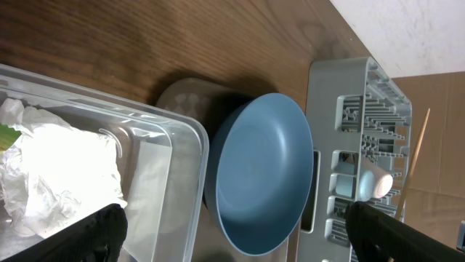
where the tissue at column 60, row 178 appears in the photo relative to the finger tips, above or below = above
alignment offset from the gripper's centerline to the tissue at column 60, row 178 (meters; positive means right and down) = [-0.118, 0.027]
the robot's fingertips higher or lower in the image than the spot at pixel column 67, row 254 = higher
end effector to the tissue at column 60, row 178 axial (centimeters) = 5.8
